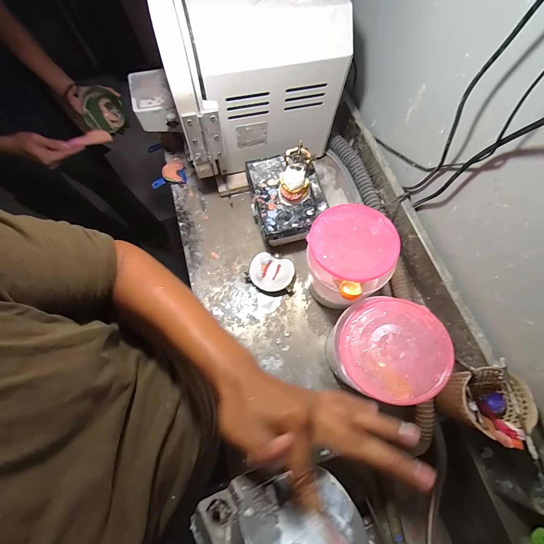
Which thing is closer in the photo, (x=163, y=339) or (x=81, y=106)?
(x=163, y=339)

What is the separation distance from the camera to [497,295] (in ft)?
1.459

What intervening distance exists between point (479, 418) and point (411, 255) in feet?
1.039

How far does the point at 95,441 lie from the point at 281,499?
0.558ft

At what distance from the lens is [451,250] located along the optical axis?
526mm

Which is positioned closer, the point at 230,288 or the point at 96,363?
the point at 96,363

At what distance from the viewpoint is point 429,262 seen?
1.798 ft

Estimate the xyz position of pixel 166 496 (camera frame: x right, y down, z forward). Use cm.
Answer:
(-12.3, 26.1, 31.5)

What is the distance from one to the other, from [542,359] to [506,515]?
30.7cm

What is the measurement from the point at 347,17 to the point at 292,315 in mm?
564

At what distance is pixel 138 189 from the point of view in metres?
1.669

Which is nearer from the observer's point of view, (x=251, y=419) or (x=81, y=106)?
(x=251, y=419)

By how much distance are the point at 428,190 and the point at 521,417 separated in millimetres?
409

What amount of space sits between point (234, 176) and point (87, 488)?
66.1 cm

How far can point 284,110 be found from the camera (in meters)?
0.569

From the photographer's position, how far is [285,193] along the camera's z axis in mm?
578

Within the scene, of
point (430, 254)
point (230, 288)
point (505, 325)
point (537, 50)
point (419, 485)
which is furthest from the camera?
point (230, 288)

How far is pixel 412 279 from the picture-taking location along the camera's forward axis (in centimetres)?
61.3

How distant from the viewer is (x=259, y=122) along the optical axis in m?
0.579

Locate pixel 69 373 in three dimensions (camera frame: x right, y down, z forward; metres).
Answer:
(-0.173, 0.087, 0.231)

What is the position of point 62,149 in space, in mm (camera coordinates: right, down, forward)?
(-515, -300, 664)

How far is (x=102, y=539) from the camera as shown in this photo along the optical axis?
22.6cm

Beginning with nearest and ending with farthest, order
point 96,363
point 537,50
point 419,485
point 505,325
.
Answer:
point 419,485, point 96,363, point 537,50, point 505,325
